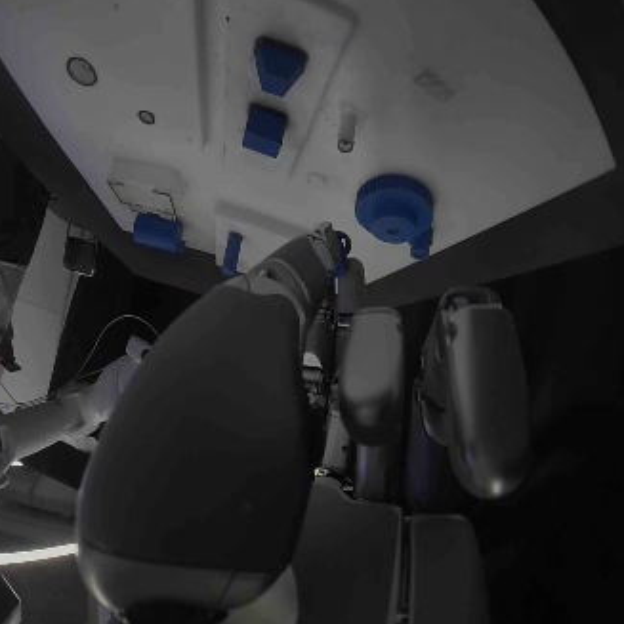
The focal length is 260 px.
Quick one: depth of the point at (304, 35)? Use a full sentence.
=> Looking through the camera, the point at (304, 35) is about 9.0 cm away.
Depth reading at the point at (128, 128)? Use a full sentence.
=> The distance from the camera to the point at (128, 128) is 14.3 cm.
How far off is the point at (292, 75) from whoever took this picture? Use a full sentence.
=> The distance between the camera and the point at (292, 75) comes out to 9.8 cm.
How far does the point at (218, 94) lie from the point of view of this shot? Use a full sentence.
=> The camera is separated from the point at (218, 94) by 13.1 cm.
Do you think the point at (46, 292) or the point at (151, 75) is closer to the camera? Use a full sentence.
=> Between the point at (46, 292) and the point at (151, 75), the lens is nearest to the point at (151, 75).
